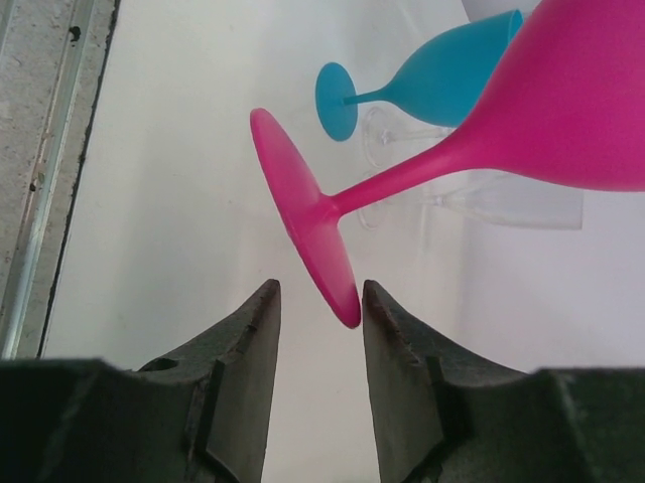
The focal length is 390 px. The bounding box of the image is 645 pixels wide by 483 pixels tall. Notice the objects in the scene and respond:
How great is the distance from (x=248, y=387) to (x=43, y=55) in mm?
195

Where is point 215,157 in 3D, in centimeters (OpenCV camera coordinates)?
(-7.6, -5.8, 27.0)

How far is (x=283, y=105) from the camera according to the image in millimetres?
326

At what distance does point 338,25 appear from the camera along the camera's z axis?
38.5cm

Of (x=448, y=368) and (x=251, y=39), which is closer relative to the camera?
(x=448, y=368)

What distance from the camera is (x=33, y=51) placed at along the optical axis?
0.591 ft

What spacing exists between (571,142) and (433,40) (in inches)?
10.03

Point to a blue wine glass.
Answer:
[433,81]

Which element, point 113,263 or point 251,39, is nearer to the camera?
point 113,263

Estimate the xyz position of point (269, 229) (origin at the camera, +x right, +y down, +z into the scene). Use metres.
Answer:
(-0.046, -0.009, 0.320)

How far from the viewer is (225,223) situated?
0.281 m

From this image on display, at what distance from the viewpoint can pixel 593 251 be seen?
2.255 feet

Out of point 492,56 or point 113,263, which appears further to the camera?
point 492,56

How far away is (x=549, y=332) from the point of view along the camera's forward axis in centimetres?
70.3

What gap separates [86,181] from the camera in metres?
0.202

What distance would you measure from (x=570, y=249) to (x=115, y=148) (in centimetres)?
74.8

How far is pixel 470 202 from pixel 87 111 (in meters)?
0.329

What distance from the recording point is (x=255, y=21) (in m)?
0.294
